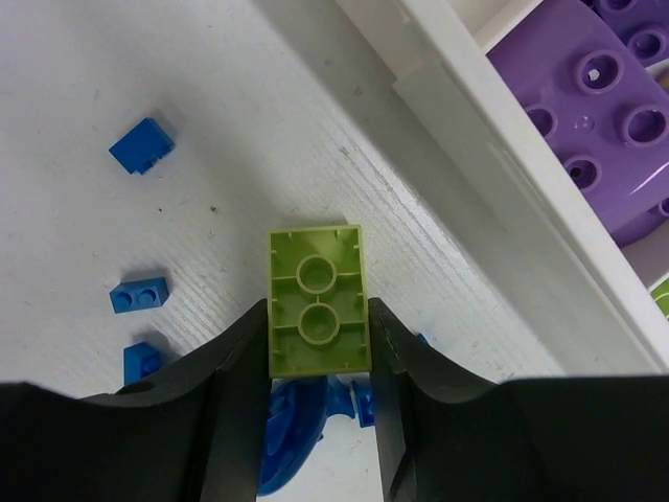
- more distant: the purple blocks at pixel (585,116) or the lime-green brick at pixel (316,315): the lime-green brick
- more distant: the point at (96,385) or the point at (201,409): the point at (96,385)
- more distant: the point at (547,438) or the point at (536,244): the point at (536,244)
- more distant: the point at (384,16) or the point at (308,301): the point at (308,301)
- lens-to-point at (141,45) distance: 125 mm
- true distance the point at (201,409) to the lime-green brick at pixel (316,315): 70 mm
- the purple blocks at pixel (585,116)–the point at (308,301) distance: 92 mm
